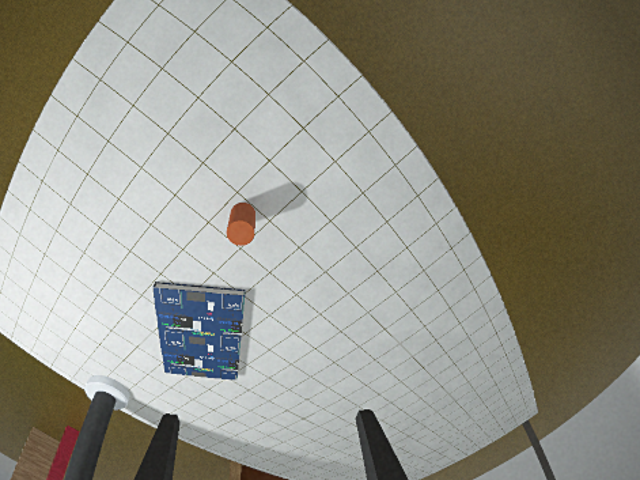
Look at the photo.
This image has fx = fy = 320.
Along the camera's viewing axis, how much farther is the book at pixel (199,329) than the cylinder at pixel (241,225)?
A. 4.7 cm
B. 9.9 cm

B

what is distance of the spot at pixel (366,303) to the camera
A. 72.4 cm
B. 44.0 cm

B

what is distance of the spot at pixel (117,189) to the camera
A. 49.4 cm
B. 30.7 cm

B

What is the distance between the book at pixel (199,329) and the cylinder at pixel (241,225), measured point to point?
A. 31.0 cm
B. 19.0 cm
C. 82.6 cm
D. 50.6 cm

B

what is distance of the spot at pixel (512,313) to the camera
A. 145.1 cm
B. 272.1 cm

A

